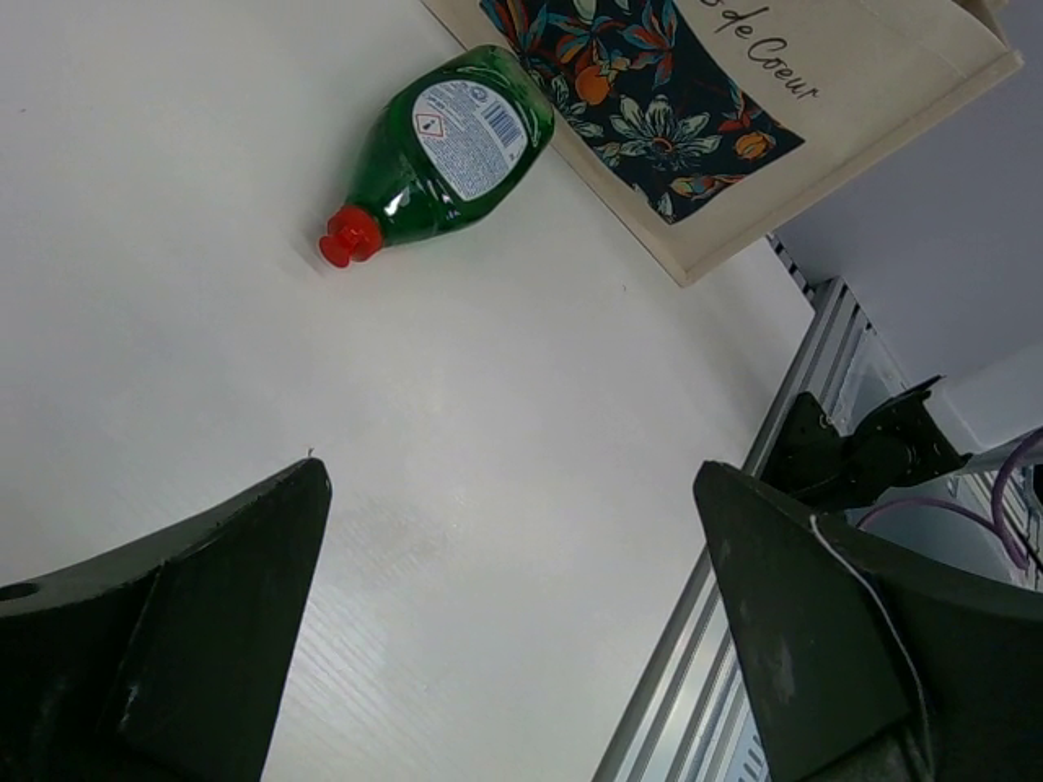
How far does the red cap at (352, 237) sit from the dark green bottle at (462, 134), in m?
Roughly 0.109 meters.

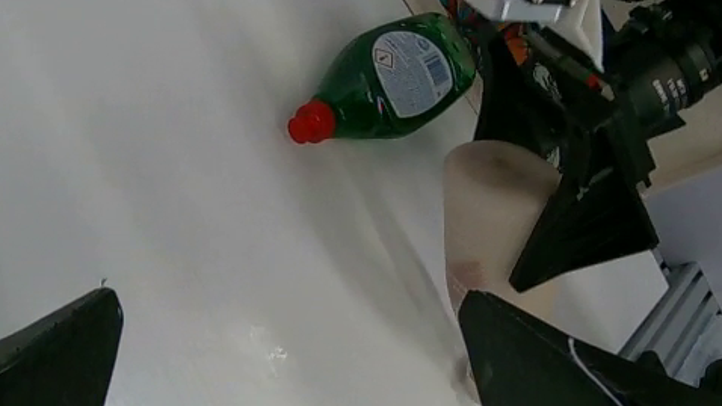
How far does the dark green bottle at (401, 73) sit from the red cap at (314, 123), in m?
Roughly 0.101 meters.

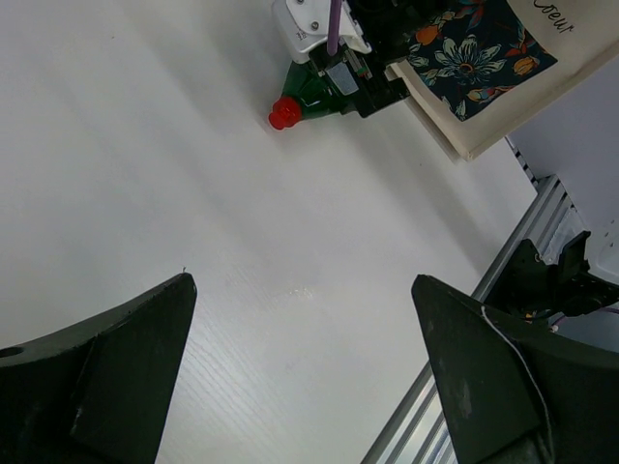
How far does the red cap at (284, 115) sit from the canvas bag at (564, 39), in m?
Roughly 0.314 meters.

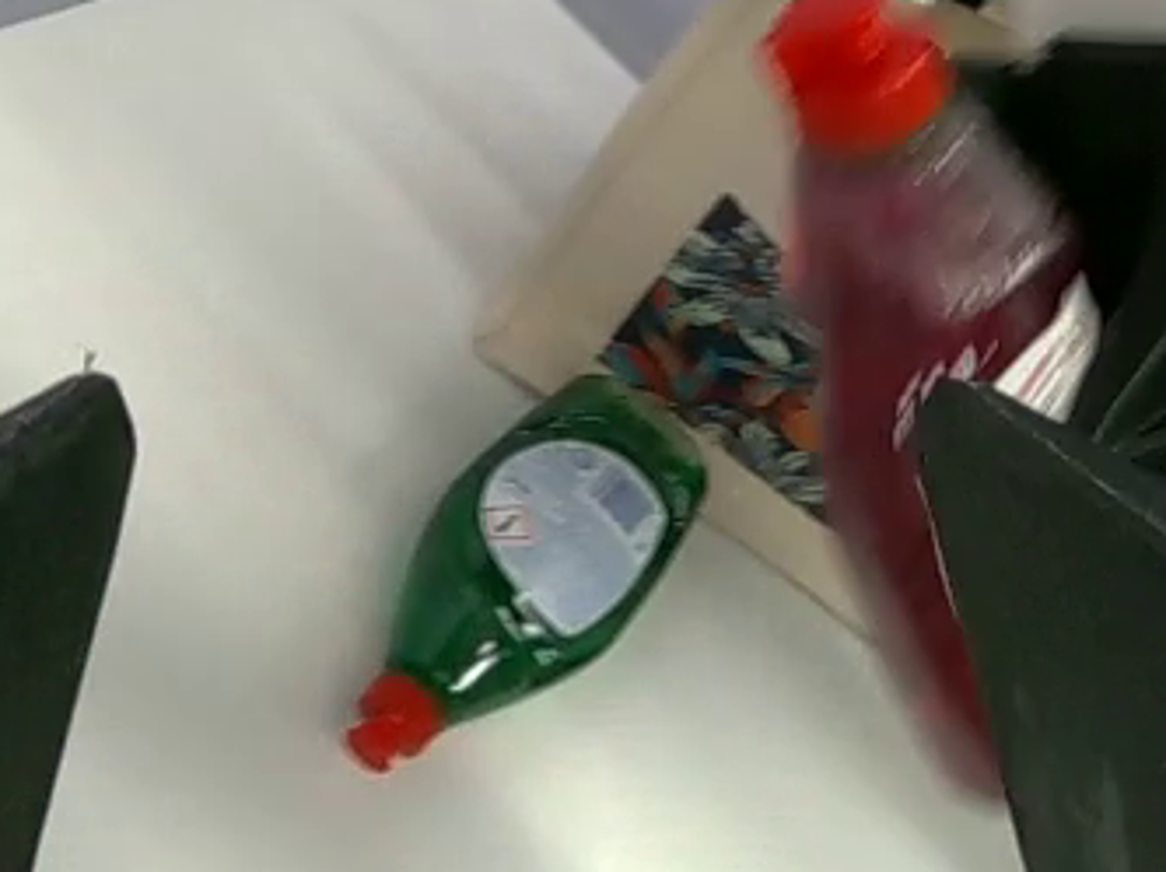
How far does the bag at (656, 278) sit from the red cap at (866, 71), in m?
Roughly 0.387 meters.

